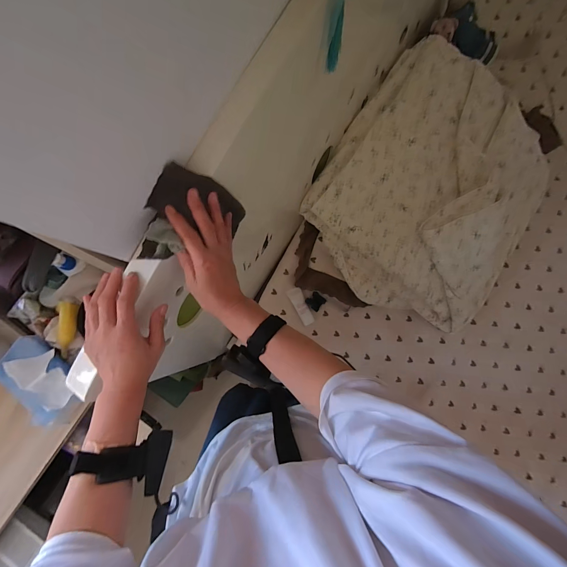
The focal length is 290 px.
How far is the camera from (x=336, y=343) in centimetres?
81.9

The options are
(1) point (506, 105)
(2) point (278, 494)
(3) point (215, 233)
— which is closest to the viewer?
(2) point (278, 494)

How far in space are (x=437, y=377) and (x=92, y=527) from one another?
0.78 metres

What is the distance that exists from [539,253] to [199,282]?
3.101 feet

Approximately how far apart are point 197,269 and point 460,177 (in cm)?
65.2

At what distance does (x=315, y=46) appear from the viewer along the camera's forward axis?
1.386 feet

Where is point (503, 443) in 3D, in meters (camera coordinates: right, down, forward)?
(0.586, 0.428, 0.783)

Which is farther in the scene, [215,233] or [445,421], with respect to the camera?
[445,421]

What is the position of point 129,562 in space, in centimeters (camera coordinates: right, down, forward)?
(-15.4, 28.0, 29.4)

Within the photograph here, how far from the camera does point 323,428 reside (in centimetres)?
34.5

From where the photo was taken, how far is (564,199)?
33.13 inches

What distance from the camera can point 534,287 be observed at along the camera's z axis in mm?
817

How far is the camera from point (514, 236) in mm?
766

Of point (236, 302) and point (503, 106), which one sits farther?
point (503, 106)

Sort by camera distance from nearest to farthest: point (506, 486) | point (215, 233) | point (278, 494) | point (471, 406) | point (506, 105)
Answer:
point (506, 486), point (278, 494), point (215, 233), point (506, 105), point (471, 406)

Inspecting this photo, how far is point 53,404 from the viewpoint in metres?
0.55

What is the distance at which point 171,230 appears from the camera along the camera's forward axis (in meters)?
0.37

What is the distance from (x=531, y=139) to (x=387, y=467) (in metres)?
0.88

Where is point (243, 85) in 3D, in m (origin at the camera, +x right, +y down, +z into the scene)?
(-0.052, -0.260, 0.386)

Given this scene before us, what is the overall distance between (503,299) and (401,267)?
1.166 feet

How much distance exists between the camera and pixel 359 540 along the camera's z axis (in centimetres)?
22.1

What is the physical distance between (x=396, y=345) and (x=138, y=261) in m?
0.69

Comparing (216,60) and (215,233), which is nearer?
(215,233)
